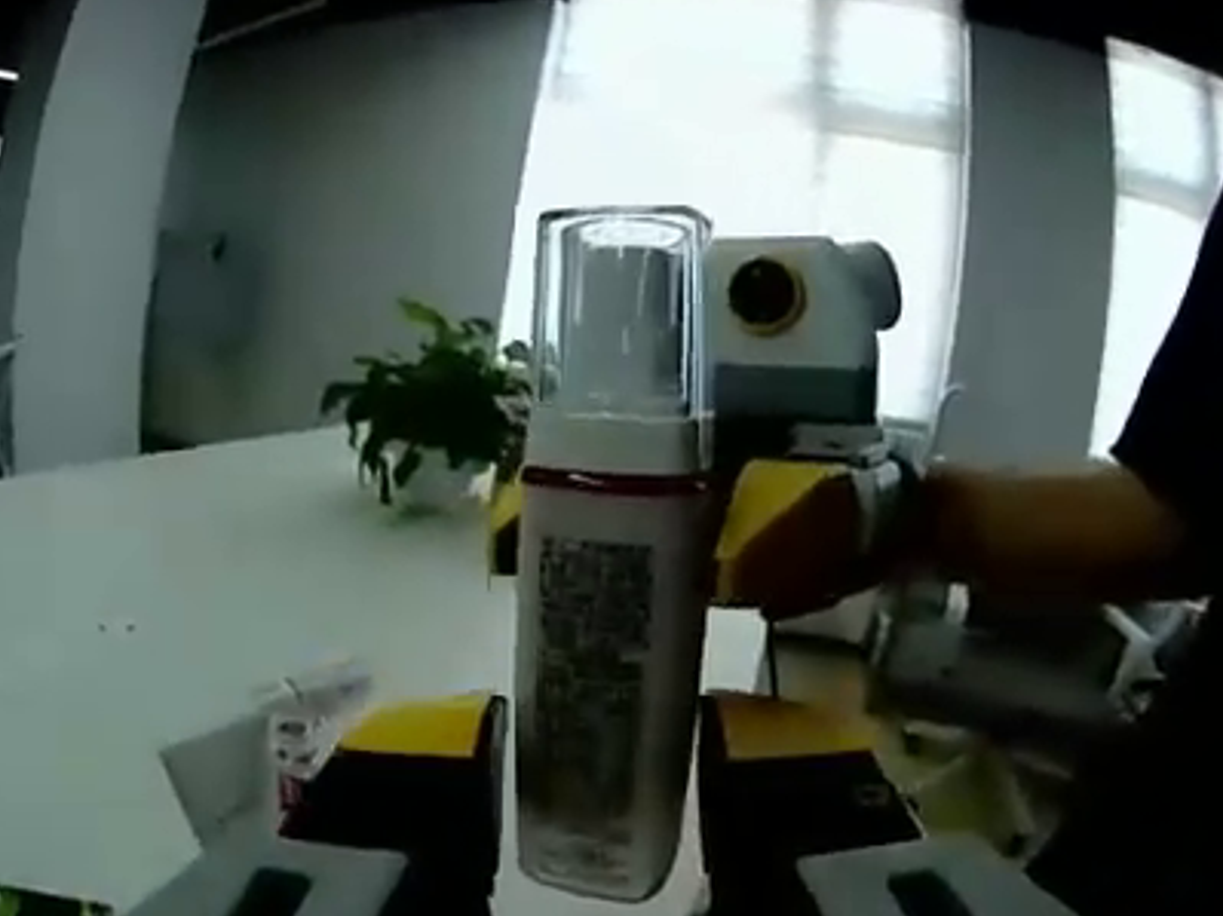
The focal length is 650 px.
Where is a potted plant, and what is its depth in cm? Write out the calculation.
Location: (436, 415)
Endpoints: (373, 355), (501, 465)
Span in pixels = sqrt((501 - 373)^2 + (465 - 355)^2) = 169 px
True span ≈ 29.0 cm
Depth = focal length * true span / span in pixels = 650 * 29.0 / 169 = 111.5 cm
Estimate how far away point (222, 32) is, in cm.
293.8
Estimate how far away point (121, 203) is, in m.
2.256
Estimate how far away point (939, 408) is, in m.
2.130
